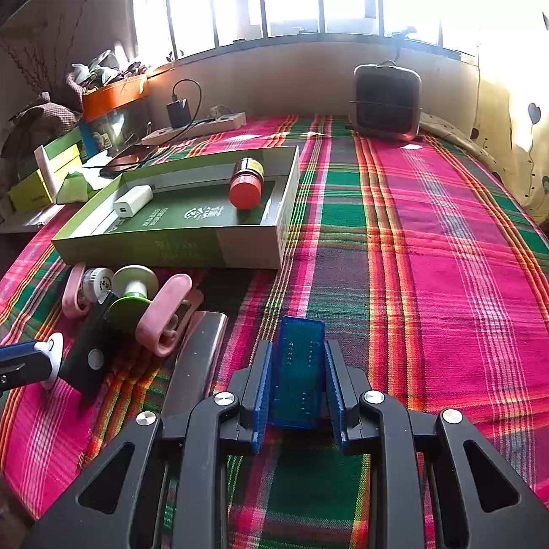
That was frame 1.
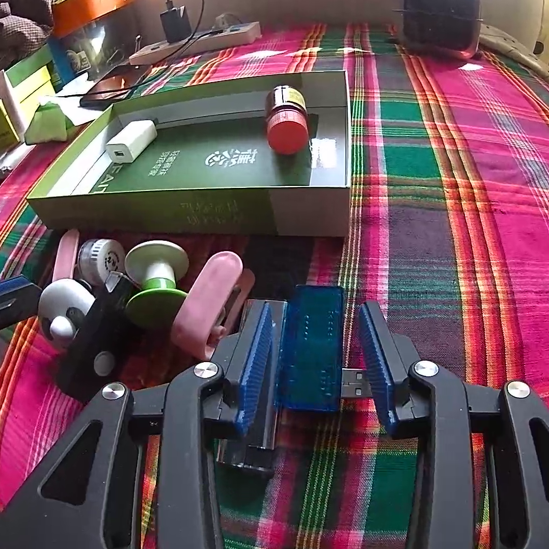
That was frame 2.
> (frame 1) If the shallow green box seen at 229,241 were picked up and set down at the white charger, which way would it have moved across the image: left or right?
Left
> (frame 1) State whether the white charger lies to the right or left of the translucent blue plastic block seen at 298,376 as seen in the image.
Left
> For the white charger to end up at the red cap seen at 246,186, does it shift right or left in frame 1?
Right
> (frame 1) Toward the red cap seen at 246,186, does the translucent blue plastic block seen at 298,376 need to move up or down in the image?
Up
